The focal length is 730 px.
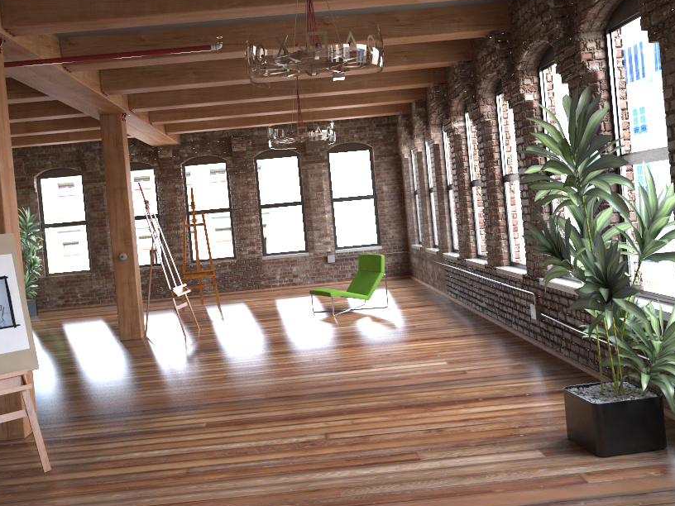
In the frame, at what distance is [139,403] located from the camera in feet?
20.9

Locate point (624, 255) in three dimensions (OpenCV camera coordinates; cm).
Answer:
(217, 2, 565)

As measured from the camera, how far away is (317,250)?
1489 cm

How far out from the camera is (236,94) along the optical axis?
32.3 ft

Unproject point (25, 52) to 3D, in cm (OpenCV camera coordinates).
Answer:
(-264, -169, 602)

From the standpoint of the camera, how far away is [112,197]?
9.81 m

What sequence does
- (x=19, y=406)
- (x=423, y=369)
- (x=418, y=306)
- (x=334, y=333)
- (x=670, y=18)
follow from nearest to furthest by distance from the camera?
(x=670, y=18)
(x=19, y=406)
(x=423, y=369)
(x=334, y=333)
(x=418, y=306)

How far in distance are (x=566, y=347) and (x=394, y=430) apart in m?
2.32

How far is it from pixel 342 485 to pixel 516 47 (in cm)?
465

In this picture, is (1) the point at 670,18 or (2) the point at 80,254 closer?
(1) the point at 670,18

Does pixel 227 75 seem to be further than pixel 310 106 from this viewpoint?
No

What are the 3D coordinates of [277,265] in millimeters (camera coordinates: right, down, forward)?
(-1218, 257, 14846)

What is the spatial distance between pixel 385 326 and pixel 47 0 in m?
5.59

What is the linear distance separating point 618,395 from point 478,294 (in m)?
5.32

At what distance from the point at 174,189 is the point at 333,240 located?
339cm

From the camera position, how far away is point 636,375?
14.2 ft

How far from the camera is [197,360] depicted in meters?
8.11

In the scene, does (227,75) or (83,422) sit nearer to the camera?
(83,422)

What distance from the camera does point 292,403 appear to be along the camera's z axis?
594cm

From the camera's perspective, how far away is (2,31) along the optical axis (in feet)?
17.7

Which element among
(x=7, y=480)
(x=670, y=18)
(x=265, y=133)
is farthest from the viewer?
(x=265, y=133)

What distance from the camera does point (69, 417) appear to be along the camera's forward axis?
6.07m

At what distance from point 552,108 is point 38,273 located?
1070 centimetres
